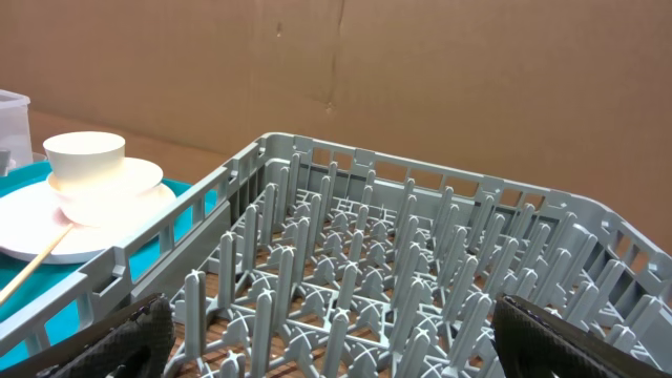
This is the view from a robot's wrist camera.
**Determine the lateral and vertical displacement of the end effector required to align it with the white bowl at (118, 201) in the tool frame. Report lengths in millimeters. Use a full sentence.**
The sideways and vertical offset from the gripper's axis to the white bowl at (118, 201) is 242 millimeters left and 100 millimeters down.

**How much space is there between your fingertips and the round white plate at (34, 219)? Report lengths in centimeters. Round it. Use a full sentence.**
The gap from the gripper tips to the round white plate at (34, 219) is around 41 centimeters.

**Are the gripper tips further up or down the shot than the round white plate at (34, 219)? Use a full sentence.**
The gripper tips are further down in the shot.

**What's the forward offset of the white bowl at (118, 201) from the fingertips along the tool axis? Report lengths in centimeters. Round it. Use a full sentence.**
The along-axis distance from the fingertips to the white bowl at (118, 201) works out to 26 centimeters.

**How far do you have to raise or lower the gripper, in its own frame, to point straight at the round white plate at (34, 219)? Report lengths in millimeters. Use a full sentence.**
For the arm to point straight at the round white plate at (34, 219), its up/down shift in the tool frame is 108 millimeters down.

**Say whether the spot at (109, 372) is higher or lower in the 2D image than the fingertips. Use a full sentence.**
In the 2D image, the spot at (109, 372) appears lower than the fingertips.

